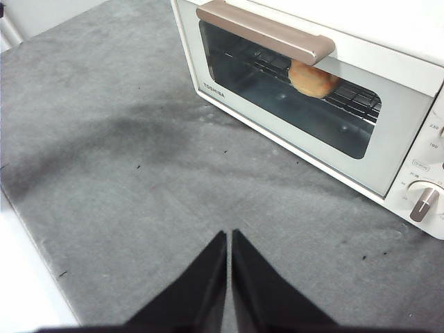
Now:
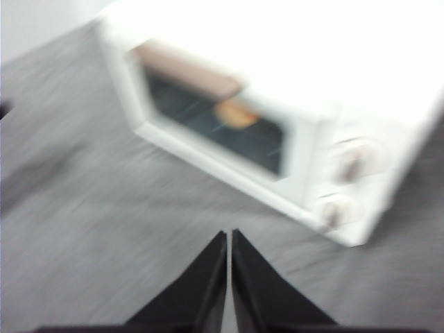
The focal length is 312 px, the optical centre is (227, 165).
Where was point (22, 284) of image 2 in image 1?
[86, 238]
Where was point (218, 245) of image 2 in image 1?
on the gripper
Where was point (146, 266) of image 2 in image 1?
[206, 234]
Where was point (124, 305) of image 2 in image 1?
[183, 270]
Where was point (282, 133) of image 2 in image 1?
[379, 104]
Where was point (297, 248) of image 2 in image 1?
[369, 234]
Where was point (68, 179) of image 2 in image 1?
[130, 138]
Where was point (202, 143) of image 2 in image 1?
[269, 111]
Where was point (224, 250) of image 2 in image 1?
on the gripper
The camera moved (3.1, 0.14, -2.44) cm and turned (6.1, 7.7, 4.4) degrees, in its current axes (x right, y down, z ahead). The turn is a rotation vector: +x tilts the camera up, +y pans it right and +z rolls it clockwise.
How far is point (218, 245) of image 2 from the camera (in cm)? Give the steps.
Same point in image 1: it moves with the camera, so can't triangulate
Depth ≈ 10.6 cm
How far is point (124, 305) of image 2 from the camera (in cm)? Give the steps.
Same point in image 1: (183, 270)
Lens distortion: small
With the camera's turn undone = (183, 270) rotated by (-6.1, -7.7, -4.4) degrees = (146, 317)
Parallax in x = 146 - 124 = 22 px
Pixels from centre = 146 - 227 = -81 px
Depth = (focal length * move right - pixels from centre * move ahead) / parallax = (312 * 3.1 - (-81) * (-2.44)) / 22 = (967.2 - 197.64) / 22 = 769.56 / 22 = 35.0 cm
